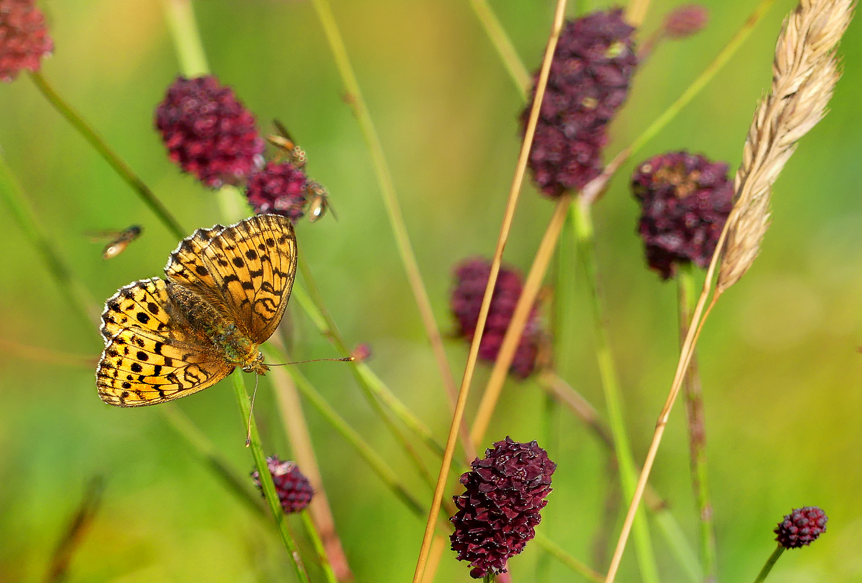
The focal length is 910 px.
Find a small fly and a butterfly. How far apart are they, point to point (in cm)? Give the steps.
Small fly: pixel (117, 239), depth ≈ 14.6 cm
Butterfly: pixel (197, 313), depth ≈ 16.5 cm
Difference in the image plane ≈ 1.5 cm
Depth difference = 16.5 - 14.6 = 1.9 cm
Total distance = √(difference in the image plane² + depth difference²) = √(1.5² + 1.9²) = 2.4 cm
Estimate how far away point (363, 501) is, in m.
0.204
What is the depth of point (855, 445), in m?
0.184
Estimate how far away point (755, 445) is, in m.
0.194
